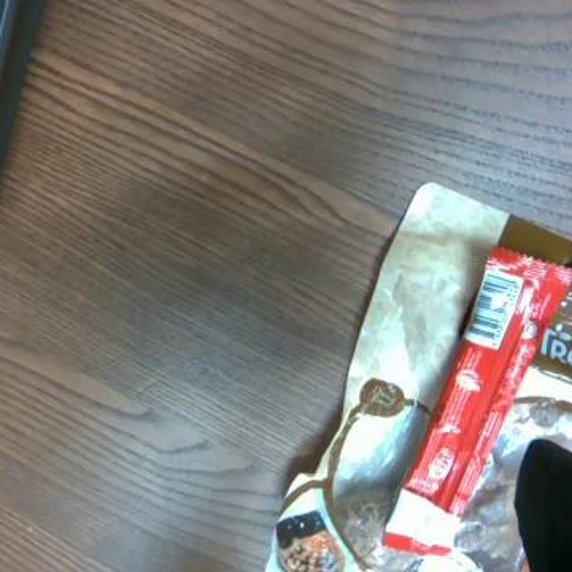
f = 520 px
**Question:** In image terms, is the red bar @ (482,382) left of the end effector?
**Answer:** no

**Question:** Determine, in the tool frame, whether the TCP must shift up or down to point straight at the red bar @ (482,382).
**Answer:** down

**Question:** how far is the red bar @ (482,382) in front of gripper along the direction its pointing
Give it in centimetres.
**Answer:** 11.6 cm

